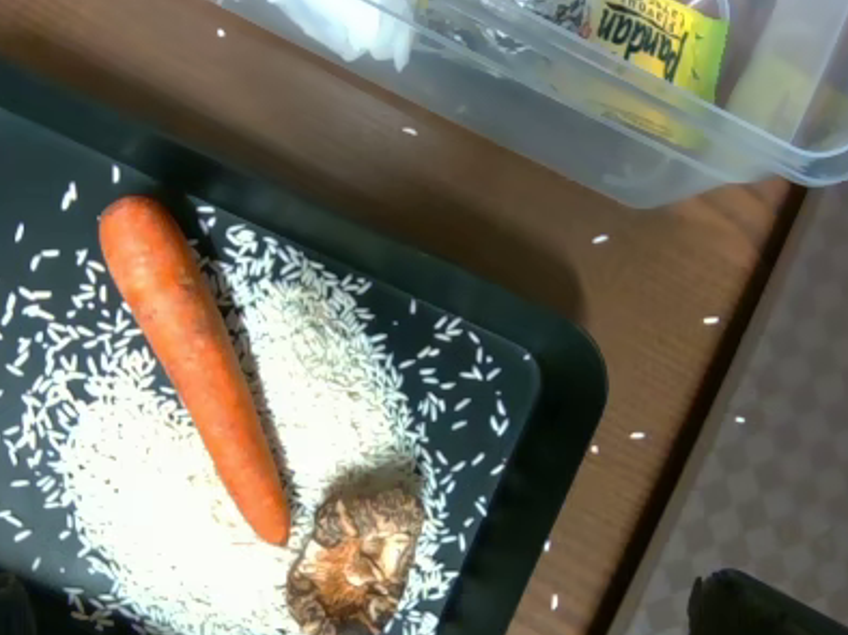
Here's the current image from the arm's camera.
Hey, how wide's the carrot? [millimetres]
around 23 millimetres
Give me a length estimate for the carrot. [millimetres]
around 133 millimetres
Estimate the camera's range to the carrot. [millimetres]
around 240 millimetres
